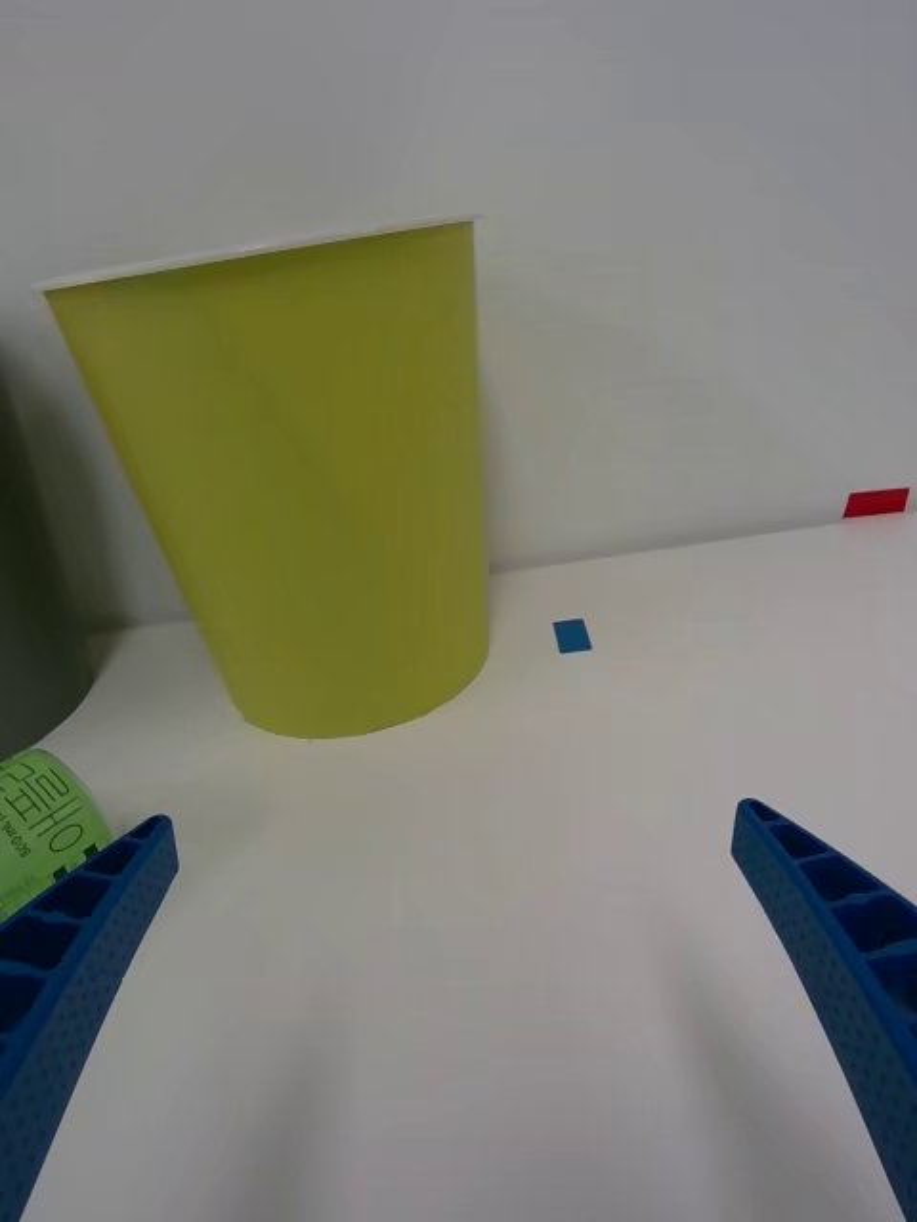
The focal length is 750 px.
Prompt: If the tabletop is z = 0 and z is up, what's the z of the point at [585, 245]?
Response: Its height is 20.6 centimetres.

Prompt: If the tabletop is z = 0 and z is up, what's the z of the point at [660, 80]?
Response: It's 28.2 centimetres up.

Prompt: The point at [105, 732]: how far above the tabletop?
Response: Its height is 0.0 centimetres.

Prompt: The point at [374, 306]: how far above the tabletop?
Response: Its height is 20.4 centimetres.

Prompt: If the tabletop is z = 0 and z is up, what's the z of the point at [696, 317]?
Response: It's 15.6 centimetres up.

